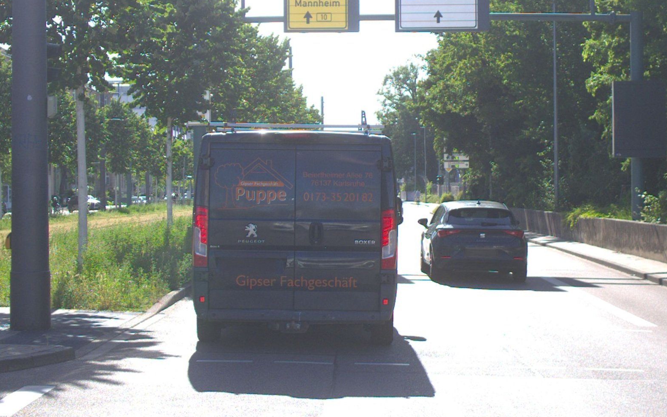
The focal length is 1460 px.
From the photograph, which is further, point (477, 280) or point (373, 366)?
point (477, 280)

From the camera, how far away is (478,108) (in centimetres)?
7441

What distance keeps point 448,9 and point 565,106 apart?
19.0 meters

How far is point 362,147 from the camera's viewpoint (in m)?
13.8

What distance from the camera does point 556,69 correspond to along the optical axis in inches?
2227

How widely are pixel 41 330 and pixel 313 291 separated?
362cm

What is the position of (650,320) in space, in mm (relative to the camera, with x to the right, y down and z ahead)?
(4116, 1444, 19049)

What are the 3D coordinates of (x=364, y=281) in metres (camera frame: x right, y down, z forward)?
(0.29, 0.69, 13.85)

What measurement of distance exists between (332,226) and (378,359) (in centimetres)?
132

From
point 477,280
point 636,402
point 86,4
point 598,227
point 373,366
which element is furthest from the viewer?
point 598,227

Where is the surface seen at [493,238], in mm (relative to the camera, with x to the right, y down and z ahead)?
(2778, 520, 25363)

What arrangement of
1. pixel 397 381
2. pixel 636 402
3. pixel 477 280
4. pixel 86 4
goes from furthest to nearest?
pixel 477 280
pixel 86 4
pixel 397 381
pixel 636 402

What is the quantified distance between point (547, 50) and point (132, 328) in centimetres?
3968

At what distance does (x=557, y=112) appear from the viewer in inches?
2456

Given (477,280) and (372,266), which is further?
(477,280)

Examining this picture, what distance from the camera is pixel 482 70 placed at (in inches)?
2503

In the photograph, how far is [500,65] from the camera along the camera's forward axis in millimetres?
63243

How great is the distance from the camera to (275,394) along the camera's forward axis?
11.3 meters

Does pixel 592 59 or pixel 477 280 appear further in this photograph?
pixel 592 59

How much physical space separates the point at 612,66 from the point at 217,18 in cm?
1749

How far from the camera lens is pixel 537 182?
65985 mm

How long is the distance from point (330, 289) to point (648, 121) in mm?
24153

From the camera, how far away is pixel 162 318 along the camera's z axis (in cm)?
1800
